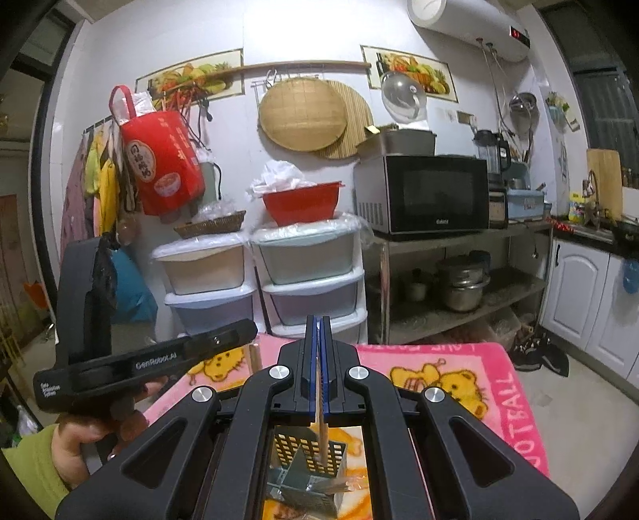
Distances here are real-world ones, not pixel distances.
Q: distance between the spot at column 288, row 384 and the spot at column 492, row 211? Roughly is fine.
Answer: Around 1099 mm
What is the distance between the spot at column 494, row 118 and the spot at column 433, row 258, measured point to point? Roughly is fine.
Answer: Around 1074 mm
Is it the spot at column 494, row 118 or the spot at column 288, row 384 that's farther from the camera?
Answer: The spot at column 494, row 118
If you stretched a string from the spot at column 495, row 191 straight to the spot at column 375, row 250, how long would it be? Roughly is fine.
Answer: Around 626 mm
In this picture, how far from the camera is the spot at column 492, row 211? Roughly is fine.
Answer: Around 831 mm
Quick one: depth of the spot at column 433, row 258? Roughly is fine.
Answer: Around 1197 mm
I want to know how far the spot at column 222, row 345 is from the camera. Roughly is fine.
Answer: Around 156 mm
